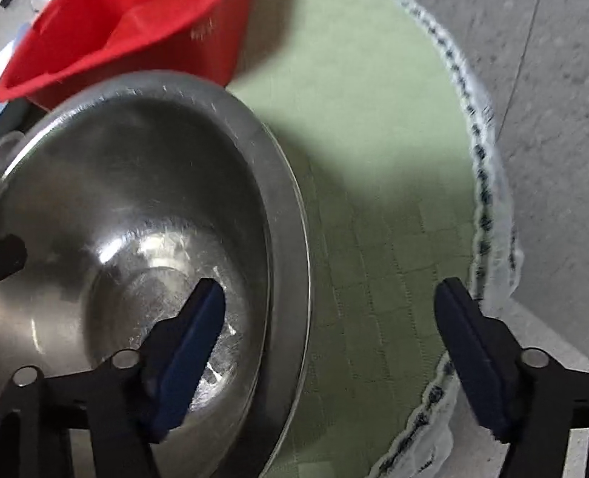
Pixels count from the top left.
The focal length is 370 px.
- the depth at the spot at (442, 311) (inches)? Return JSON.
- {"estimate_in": 3.9}
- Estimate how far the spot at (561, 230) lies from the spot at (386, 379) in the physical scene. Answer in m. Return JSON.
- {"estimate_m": 0.580}
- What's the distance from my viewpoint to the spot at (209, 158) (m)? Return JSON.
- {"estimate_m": 0.155}
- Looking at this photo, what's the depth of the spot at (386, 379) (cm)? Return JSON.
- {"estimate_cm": 15.3}
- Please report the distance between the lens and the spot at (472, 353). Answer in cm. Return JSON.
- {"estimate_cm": 8.0}
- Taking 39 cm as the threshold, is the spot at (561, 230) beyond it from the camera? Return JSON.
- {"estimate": true}
